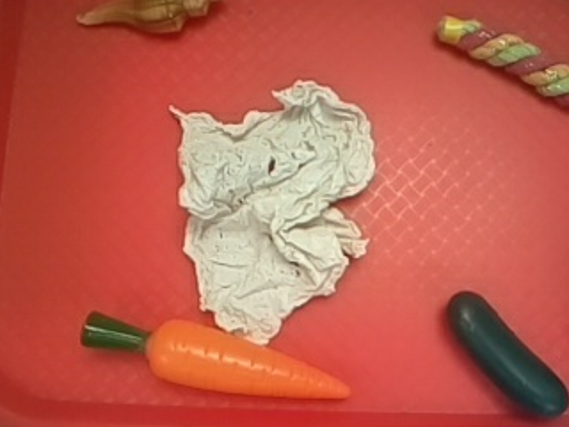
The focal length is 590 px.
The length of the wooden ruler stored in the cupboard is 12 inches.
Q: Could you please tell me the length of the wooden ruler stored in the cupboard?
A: The wooden ruler in the cupboard is 12 inches long.
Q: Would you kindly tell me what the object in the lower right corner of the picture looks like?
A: It is a smooth, dark green, elongated object with rounded ends, rather like a toy cucumber.
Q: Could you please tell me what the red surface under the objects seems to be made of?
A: The red surface seems to be made of plastic.
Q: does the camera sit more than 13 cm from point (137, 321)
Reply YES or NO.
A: YES
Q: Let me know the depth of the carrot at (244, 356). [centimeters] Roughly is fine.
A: 27
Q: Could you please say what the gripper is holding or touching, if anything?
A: No gripper can be seen in the photo, and nothing appears to be held.
